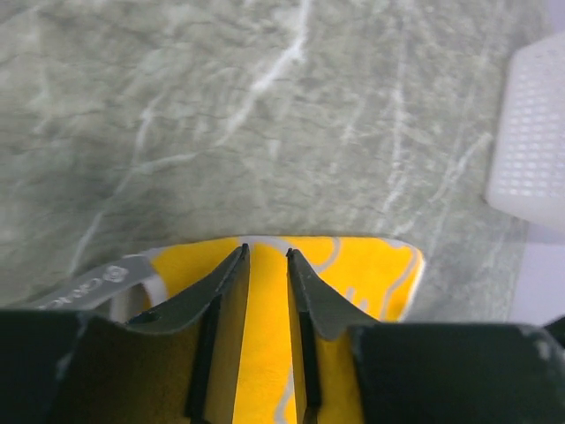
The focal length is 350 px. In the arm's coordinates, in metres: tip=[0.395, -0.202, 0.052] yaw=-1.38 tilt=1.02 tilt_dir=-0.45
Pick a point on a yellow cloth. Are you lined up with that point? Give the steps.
Yellow cloth: pixel (373, 271)
Spot straight below the gripper: (218, 241)
Gap right in the picture ≈ 0.131 m
Gap up in the picture ≈ -0.040 m
Picture right, in the arm's axes = (cos(yaw), sin(yaw)) = (cos(-1.38), sin(-1.38)) = (0.190, -0.982)
Picture up, in the arm's axes = (-sin(yaw), cos(yaw)) = (0.982, 0.190)
Move = gap right × picture right + gap up × picture up = 0.131 × (0.190, -0.982) + (-0.040) × (0.982, 0.190) = (-0.014, -0.136) m
Goal = tip + move = (0.395, -0.202) + (-0.014, -0.136) = (0.381, -0.338) m
Distance to move = √((-0.014)² + (-0.136)²) = 0.137 m
Lined up (within 0.02 m)? 0.137 ≥ 0.02, so no
